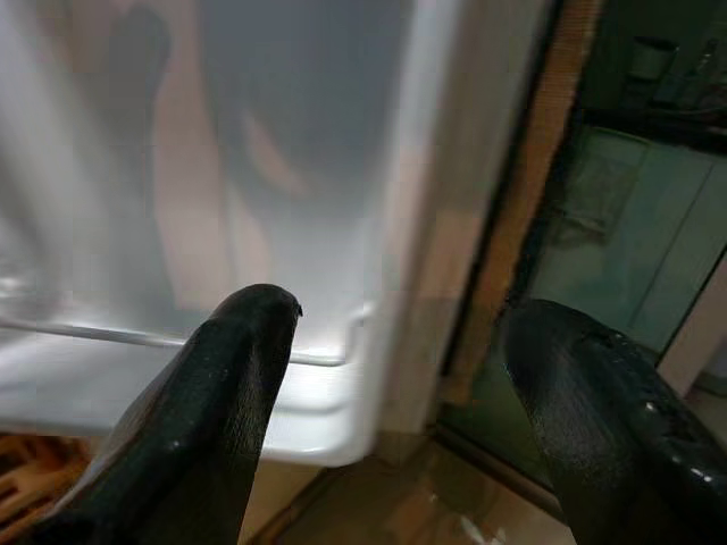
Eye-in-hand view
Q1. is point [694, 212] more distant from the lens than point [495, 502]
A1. nope

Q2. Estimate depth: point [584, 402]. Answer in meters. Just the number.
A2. 0.069

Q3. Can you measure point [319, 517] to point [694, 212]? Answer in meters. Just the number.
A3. 0.782

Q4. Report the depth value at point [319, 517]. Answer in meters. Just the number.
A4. 0.838

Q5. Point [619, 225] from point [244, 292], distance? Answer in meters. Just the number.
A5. 0.735

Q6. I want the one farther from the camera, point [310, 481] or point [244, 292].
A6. point [310, 481]

